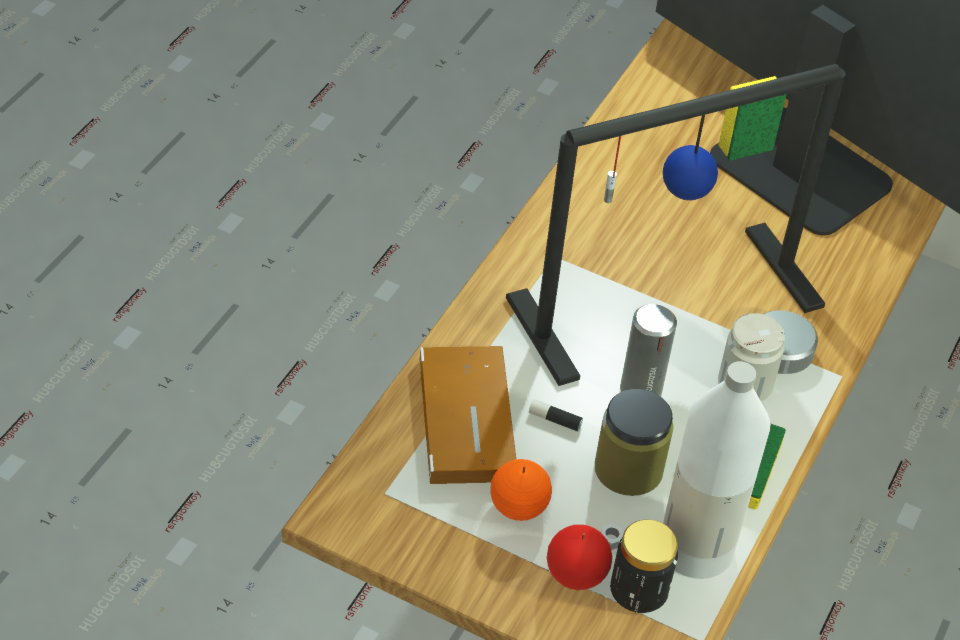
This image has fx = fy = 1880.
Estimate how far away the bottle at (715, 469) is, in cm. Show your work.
Actual span ≈ 8.6 cm
Opposite edges: (678, 460), (755, 479)
Span in the image = √((755 - 678)² + (479 - 460)²) = 79 px
Distance = focal length · actual span / span in the image = 1880 · 8.6 / 79 = 204.7 cm
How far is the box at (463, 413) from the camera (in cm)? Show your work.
Actual span ≈ 10.4 cm
Opposite edges: (424, 417), (510, 410)
Span in the image = √((510 - 424)² + (417 - 410)²) = 86 px
Distance = focal length · actual span / span in the image = 1880 · 10.4 / 86 = 227.3 cm
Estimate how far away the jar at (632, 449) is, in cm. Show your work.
Actual span ≈ 12.7 cm
Opposite edges: (624, 494), (643, 390)
Span in the image = √((643 - 624)² + (494 - 390)²) = 106 px
Distance = focal length · actual span / span in the image = 1880 · 12.7 / 106 = 225.2 cm
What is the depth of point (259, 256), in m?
3.672
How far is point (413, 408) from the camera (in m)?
2.297
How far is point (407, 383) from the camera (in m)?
2.324
